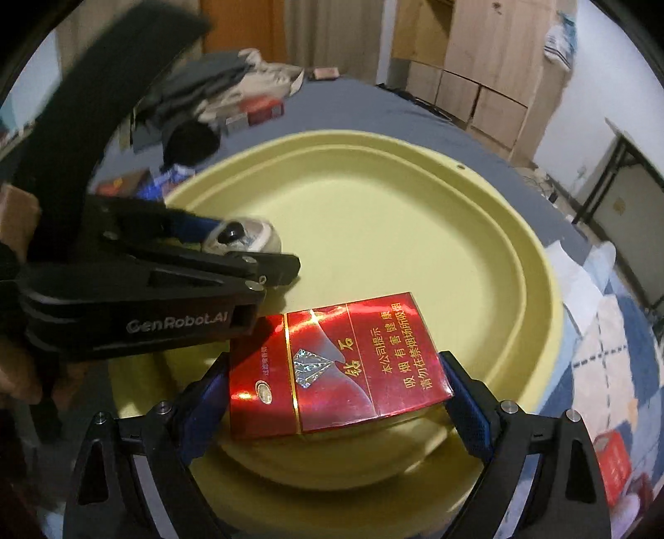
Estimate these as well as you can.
<question>In this picture, how far from the camera is the point at 426,84? Use a full sentence.</question>
<answer>The depth of the point at 426,84 is 58.2 inches.</answer>
<question>quick check: the red pack at 336,369 or the point at 435,159 closer to cam? Use a full sentence.</question>
<answer>Weighing the red pack at 336,369 against the point at 435,159 for camera distance, the nearer is the red pack at 336,369.</answer>
<question>What's the straight distance from the point at 333,446 over to the red pack at 336,369? Use a full sentence.</question>
<answer>The point at 333,446 and the red pack at 336,369 are 1.6 inches apart.</answer>
<question>If you stretched a string from the point at 338,389 straight to the point at 216,311, how long would it be? Use a full sentence.</question>
<answer>In the real scene, the point at 338,389 and the point at 216,311 are separated by 2.2 inches, point to point.</answer>
<question>Give an estimate of the distance between the point at 462,283 and the point at 435,159. Use a full sentence.</question>
<answer>Taking depth into account, the point at 462,283 and the point at 435,159 are 4.3 inches apart.</answer>
